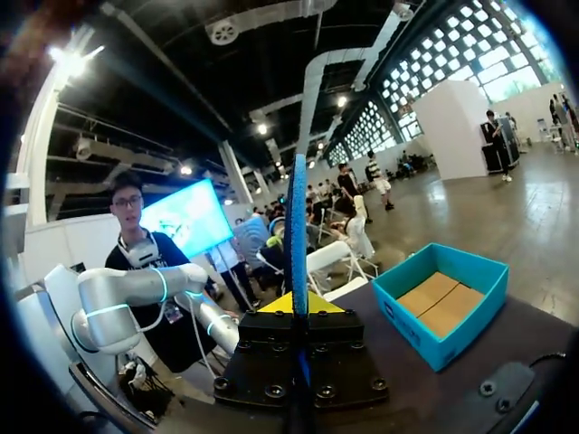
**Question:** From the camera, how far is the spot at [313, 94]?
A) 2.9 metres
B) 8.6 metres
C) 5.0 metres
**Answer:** C

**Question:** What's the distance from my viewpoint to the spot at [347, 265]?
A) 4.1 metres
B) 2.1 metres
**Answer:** B

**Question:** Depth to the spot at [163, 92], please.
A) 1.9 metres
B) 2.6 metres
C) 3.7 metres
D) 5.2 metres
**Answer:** B

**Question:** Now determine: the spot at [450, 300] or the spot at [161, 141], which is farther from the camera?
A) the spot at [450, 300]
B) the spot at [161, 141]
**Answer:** B

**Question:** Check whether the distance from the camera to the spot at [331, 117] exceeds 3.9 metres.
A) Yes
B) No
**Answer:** A

